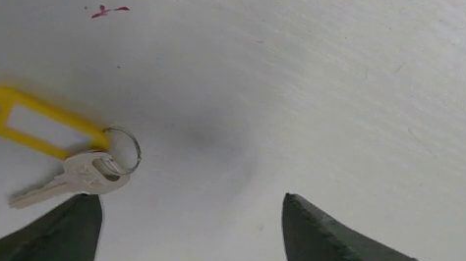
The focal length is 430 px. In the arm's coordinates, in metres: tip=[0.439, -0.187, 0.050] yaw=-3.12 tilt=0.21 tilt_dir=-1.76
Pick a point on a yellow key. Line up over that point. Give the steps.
Yellow key: at (62, 182)
Where the gripper would land: (187, 154)
Error right in the image ~ -0.052 m
Error up in the image ~ -0.013 m
Image right, in the arm's axes = (cos(yaw), sin(yaw)) = (cos(-3.12), sin(-3.12)) = (-1.000, -0.022)
Image up, in the arm's axes = (-sin(yaw), cos(yaw)) = (0.022, -1.000)
Move = error right * image right + error up * image up = -0.052 * (-1.000, -0.022) + (-0.013) * (0.022, -1.000) = (0.052, 0.014) m
New position = tip + move = (0.439, -0.187) + (0.052, 0.014) = (0.491, -0.173) m
Distance to move = sqrt(0.052**2 + 0.014**2) = 0.054 m
Lined up before the move (within 0.02 m)? 0.054 >= 0.02, so no
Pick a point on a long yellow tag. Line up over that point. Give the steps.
Long yellow tag: at (29, 120)
Where the gripper would land: (187, 154)
Error right in the image ~ -0.058 m
Error up in the image ~ 0.019 m
Image right, in the arm's axes = (cos(yaw), sin(yaw)) = (cos(-3.12), sin(-3.12)) = (-1.000, -0.022)
Image up, in the arm's axes = (-sin(yaw), cos(yaw)) = (0.022, -1.000)
Move = error right * image right + error up * image up = -0.058 * (-1.000, -0.022) + 0.019 * (0.022, -1.000) = (0.058, -0.018) m
New position = tip + move = (0.439, -0.187) + (0.058, -0.018) = (0.497, -0.205) m
Distance to move = sqrt(0.058**2 + (-0.018)**2) = 0.061 m
Lined up before the move (within 0.02 m)? 0.061 >= 0.02, so no
